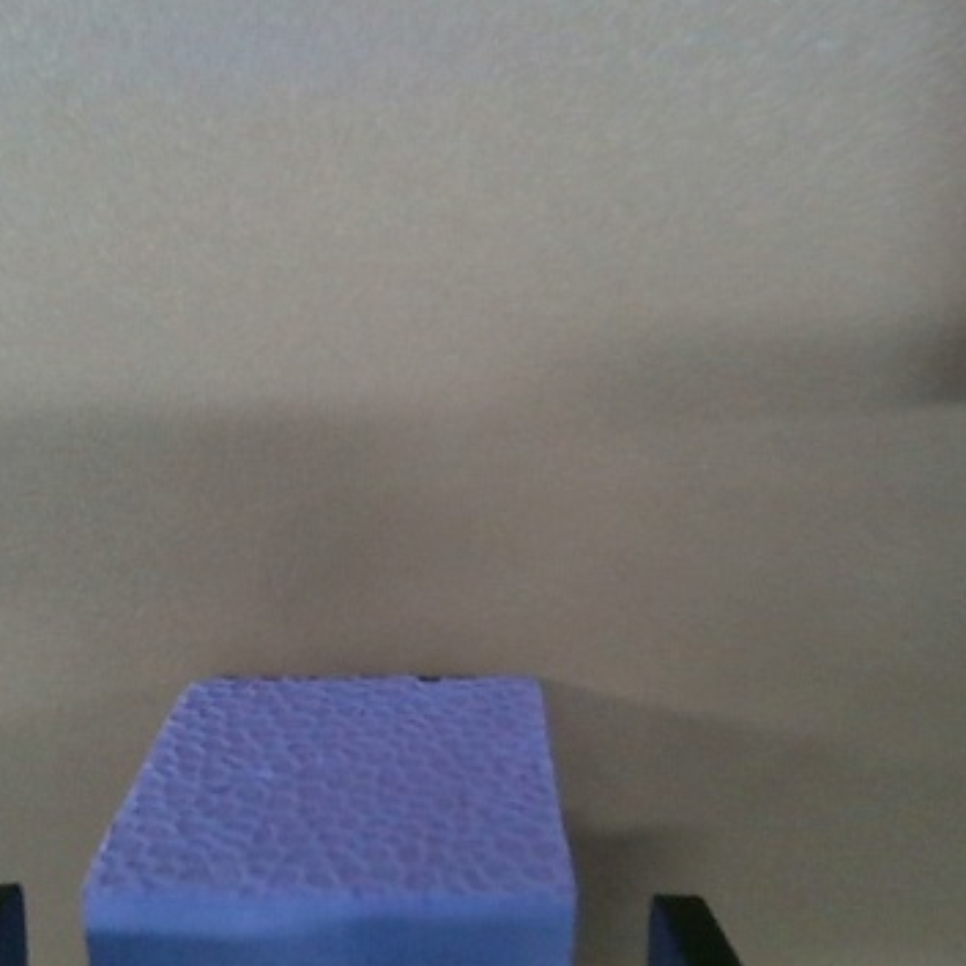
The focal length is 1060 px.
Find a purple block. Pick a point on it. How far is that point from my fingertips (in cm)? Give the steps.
Where the fingertips would meet: at (338, 946), depth: about 16.4 cm
Purple block: at (332, 874), depth: about 12.1 cm
Ahead = object depth - fingertip depth = 12.1 - 16.4 = -4.3 cm
Right of the fingertips: about 0.2 cm
Down from the fingertips: about -2.5 cm
Distance = sqrt(ahead^2 + right^2 + down^2) = sqrt((-4.3)^2 + 0.2^2 + (-2.5)^2) = 5.0 cm
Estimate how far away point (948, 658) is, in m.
0.169
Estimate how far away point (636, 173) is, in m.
0.150
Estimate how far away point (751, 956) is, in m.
0.187
